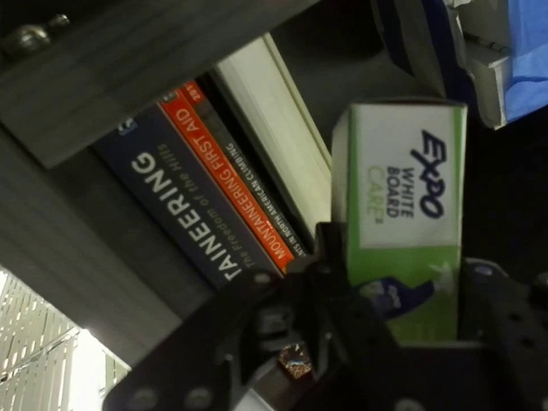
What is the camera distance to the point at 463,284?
125 millimetres

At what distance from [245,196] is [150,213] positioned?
4.8 centimetres

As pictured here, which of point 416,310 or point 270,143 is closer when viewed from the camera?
point 416,310

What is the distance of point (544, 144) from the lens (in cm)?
47.4

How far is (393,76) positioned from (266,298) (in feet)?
1.675

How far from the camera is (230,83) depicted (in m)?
0.201

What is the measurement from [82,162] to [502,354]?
0.561 ft

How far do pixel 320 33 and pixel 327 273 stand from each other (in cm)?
44.2

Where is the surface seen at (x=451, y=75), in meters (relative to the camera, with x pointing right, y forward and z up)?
(0.155, 0.355, 0.113)

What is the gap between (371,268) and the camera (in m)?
0.126

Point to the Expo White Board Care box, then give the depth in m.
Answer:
(405, 228), 0.124 m

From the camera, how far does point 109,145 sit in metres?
0.187

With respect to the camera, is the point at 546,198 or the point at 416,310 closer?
the point at 416,310

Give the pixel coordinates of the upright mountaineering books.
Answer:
(200, 191)

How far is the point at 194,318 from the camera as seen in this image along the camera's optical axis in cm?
10.2

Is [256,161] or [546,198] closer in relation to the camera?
[256,161]

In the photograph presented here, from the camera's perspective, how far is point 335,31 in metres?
0.503

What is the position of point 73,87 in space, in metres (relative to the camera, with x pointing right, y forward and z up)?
(-0.052, 0.113, 0.031)

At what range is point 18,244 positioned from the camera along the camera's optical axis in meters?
0.121
